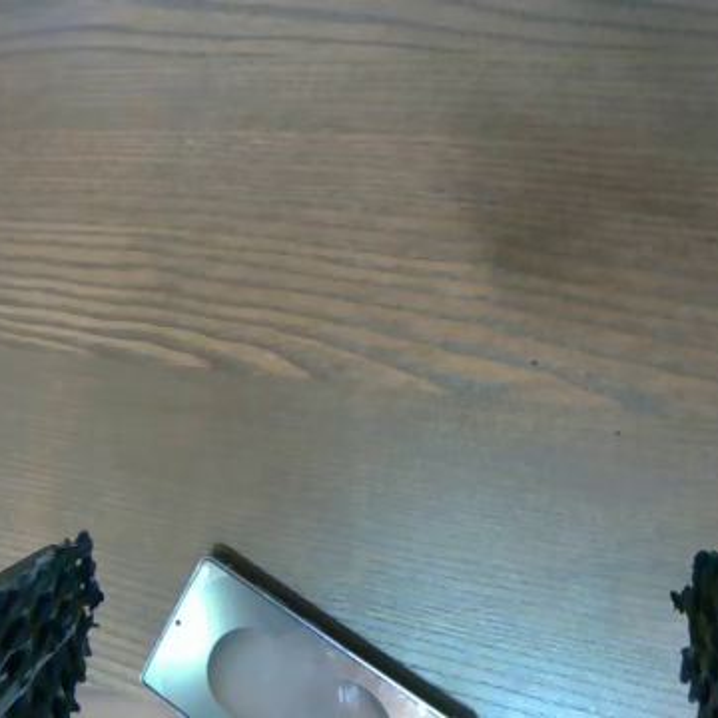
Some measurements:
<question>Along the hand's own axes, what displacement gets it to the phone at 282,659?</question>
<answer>Left 60 millimeters, down 207 millimeters and forward 156 millimeters.</answer>
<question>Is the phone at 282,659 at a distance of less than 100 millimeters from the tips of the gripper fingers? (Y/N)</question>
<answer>N.</answer>
